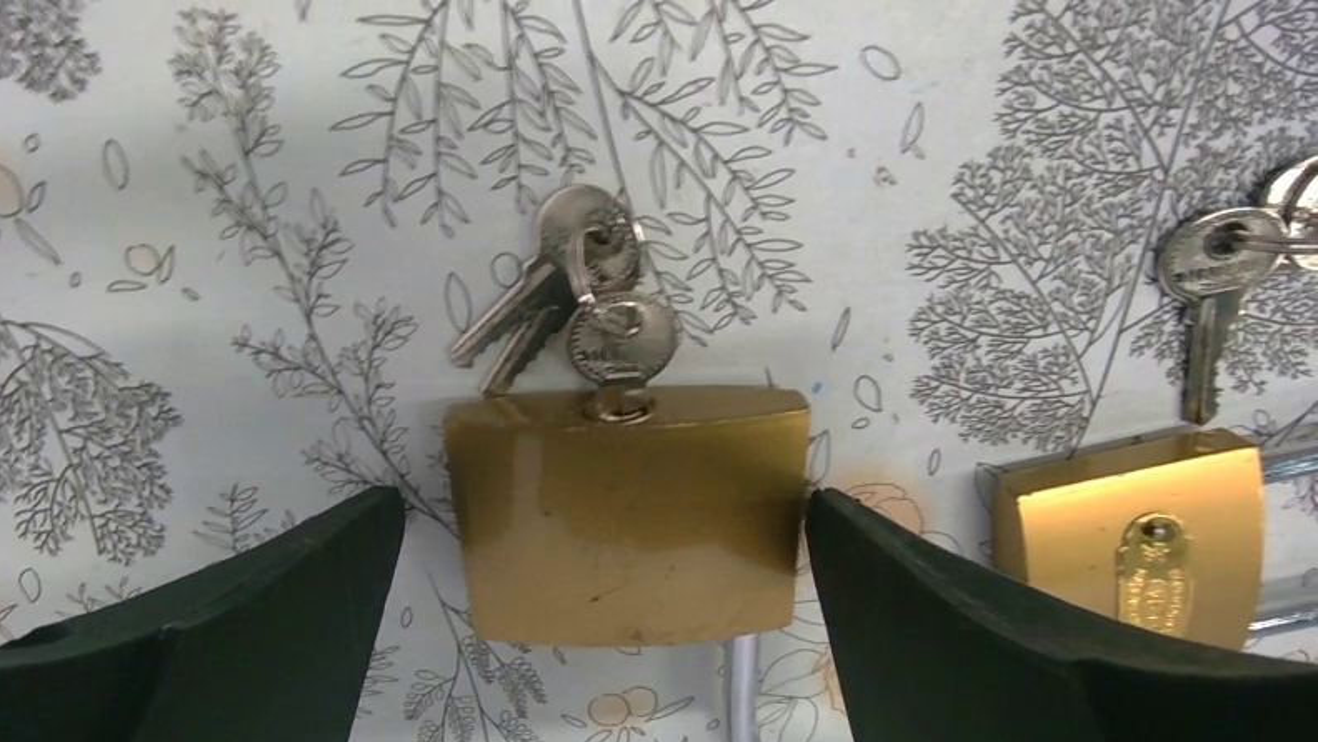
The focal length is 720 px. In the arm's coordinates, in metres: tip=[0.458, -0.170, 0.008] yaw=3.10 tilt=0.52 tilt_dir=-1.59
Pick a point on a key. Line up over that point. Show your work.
Key: pixel (1212, 270)
Going straight down, the gripper lands at: (604, 497)
Gap right in the image ≈ 0.112 m
Gap up in the image ≈ 0.049 m
Image right, in the arm's axes = (cos(yaw), sin(yaw)) = (cos(3.10), sin(3.10)) = (-0.999, 0.042)
Image up, in the arm's axes = (-sin(yaw), cos(yaw)) = (-0.042, -0.999)
Move = gap right × image right + gap up × image up = 0.112 × (-0.999, 0.042) + 0.049 × (-0.042, -0.999) = (-0.114, -0.044) m
New position = tip + move = (0.458, -0.170) + (-0.114, -0.044) = (0.344, -0.214) m
Distance to move = √((-0.114)² + (-0.044)²) = 0.122 m
Lined up before the move (within 0.02 m)? 0.122 ≥ 0.02, so no
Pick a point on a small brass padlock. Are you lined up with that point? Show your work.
Small brass padlock: pixel (1128, 524)
Going straight down, the gripper lands at: (604, 497)
Gap right in the image ≈ 0.103 m
Gap up in the image ≈ 0.000 m
Image right, in the arm's axes = (cos(yaw), sin(yaw)) = (cos(3.10), sin(3.10)) = (-0.999, 0.042)
Image up, in the arm's axes = (-sin(yaw), cos(yaw)) = (-0.042, -0.999)
Move = gap right × image right + gap up × image up = 0.103 × (-0.999, 0.042) + 0.000 × (-0.042, -0.999) = (-0.103, 0.004) m
New position = tip + move = (0.458, -0.170) + (-0.103, 0.004) = (0.355, -0.166) m
Distance to move = √((-0.103)² + 0.004²) = 0.103 m
Lined up (within 0.02 m)? 0.103 ≥ 0.02, so no
